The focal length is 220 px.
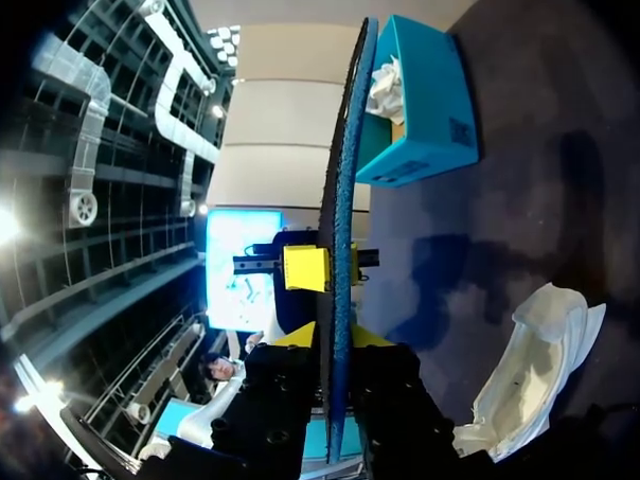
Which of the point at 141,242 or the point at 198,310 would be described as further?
the point at 198,310

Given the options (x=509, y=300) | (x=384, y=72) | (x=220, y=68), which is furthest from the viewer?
(x=220, y=68)

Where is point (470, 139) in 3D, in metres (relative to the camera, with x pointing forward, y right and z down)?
(0.267, 0.235, -0.161)

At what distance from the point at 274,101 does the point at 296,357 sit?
96.89 inches

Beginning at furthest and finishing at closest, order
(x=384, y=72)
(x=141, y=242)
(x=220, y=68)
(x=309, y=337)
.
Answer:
(x=220, y=68), (x=141, y=242), (x=384, y=72), (x=309, y=337)

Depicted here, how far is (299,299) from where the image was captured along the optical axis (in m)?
0.215

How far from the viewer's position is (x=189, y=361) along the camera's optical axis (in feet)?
16.467

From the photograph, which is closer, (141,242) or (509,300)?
(509,300)

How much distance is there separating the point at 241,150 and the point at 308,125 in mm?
722

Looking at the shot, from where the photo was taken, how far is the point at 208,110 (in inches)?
196.63

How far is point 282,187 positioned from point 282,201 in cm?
14.9

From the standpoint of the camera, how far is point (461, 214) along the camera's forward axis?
0.331 metres

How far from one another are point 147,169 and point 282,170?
4084mm

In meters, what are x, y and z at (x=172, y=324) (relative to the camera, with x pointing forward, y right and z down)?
(4.719, -4.000, 2.242)

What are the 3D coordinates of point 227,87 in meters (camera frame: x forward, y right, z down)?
(4.923, -2.739, -4.370)

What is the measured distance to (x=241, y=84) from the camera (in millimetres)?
1904

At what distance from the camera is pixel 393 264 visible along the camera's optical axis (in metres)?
0.619

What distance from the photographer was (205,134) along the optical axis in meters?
5.089

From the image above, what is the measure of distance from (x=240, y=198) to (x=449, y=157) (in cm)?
178.7

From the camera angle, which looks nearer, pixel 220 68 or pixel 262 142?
pixel 262 142

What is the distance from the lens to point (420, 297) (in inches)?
17.99

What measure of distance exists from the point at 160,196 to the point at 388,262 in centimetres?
588.7

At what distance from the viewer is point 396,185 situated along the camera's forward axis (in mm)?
585
